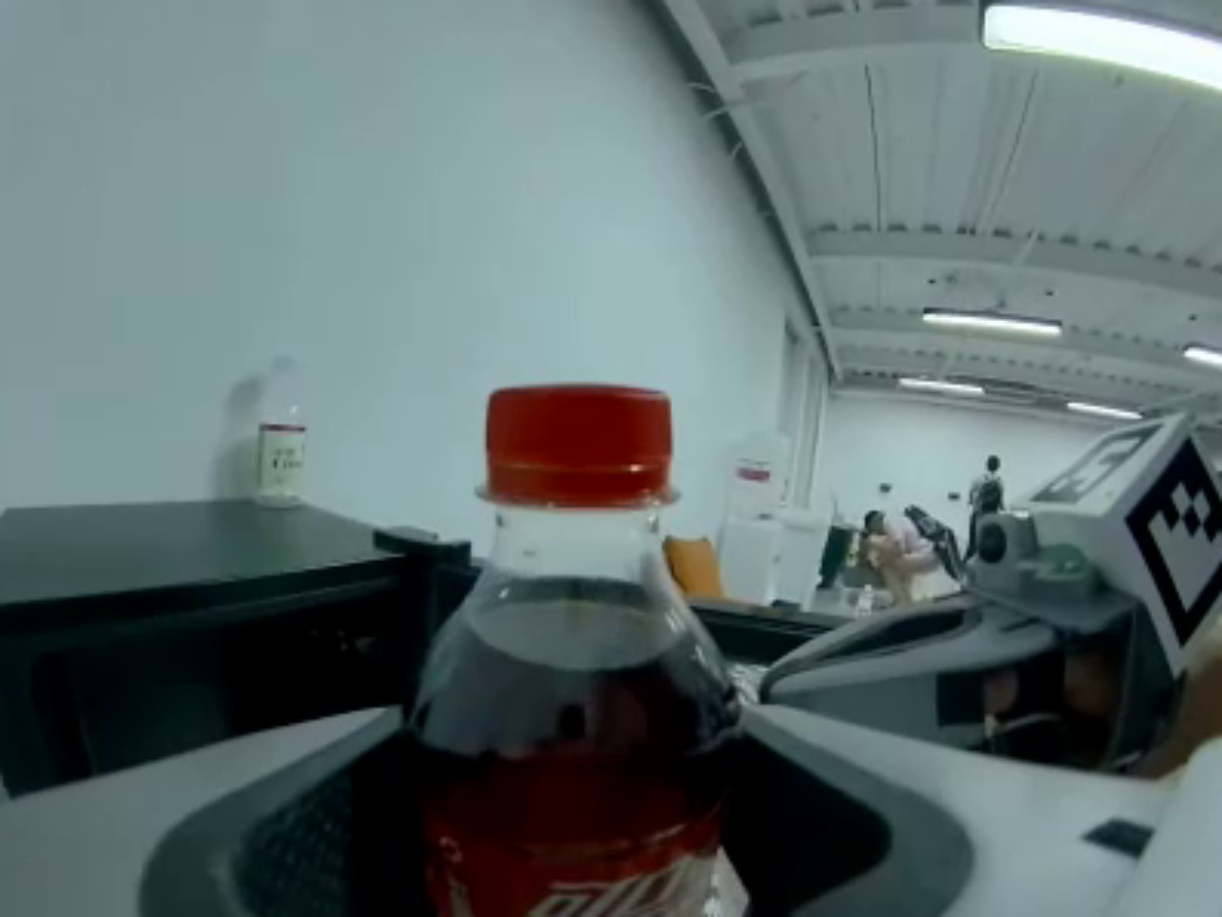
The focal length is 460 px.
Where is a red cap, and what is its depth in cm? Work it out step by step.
Location: (570, 444)
Endpoints: (487, 446), (669, 446)
Size in the image = 669 - 487 = 182 px
Physical size: about 3.7 cm
Distance from the camera = focal length * physical size / size in the image = 460 * 3.7 / 182 = 9.4 cm
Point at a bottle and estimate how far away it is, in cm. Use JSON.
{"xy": [580, 709], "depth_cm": 8.3}
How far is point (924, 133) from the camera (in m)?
1.605
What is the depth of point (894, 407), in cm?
489.3
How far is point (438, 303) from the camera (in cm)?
81.0
